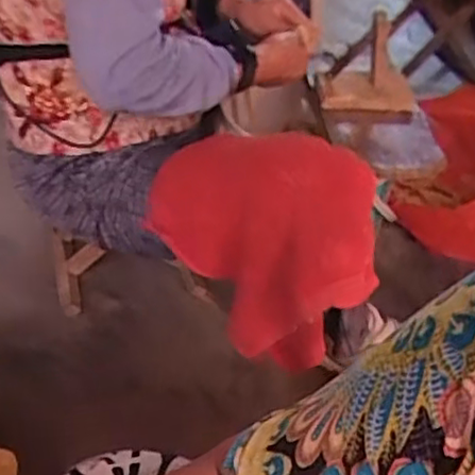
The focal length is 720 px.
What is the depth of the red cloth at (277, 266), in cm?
88.7
